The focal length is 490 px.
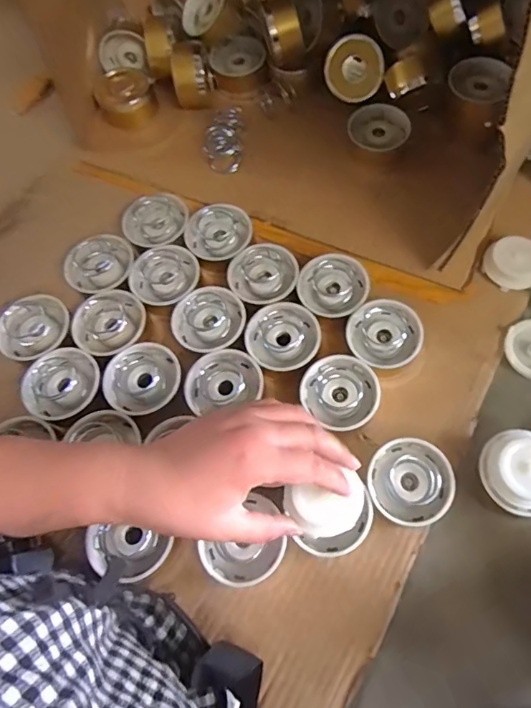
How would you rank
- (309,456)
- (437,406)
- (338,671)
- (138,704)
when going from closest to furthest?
(138,704)
(309,456)
(338,671)
(437,406)

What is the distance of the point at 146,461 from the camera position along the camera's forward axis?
1.047ft

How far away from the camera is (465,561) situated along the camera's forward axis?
389mm

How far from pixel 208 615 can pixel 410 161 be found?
1.538ft

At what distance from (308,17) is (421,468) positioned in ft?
1.693

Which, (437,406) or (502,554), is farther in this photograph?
(437,406)

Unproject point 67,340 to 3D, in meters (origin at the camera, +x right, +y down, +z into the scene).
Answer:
(-0.182, -0.012, 0.480)

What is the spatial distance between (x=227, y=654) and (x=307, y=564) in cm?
8.5

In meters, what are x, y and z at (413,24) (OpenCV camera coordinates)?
(0.171, -0.378, 0.547)

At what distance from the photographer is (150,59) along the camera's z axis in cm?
60.6

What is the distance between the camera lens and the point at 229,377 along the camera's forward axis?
0.443 meters

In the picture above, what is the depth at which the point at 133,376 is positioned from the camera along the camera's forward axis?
456mm

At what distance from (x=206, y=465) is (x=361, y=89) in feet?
1.578

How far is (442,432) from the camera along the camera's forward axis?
1.391ft

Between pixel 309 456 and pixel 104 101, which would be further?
pixel 104 101

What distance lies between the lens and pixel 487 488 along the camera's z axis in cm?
38.1

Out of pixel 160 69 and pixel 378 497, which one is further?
pixel 160 69

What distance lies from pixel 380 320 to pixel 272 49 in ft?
1.135

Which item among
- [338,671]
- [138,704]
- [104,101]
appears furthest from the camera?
[104,101]

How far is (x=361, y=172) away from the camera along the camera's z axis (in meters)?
0.537

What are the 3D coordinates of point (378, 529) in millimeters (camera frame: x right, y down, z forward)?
(95, 144, 396)

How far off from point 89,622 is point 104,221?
43.5 centimetres

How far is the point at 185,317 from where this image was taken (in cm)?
47.6
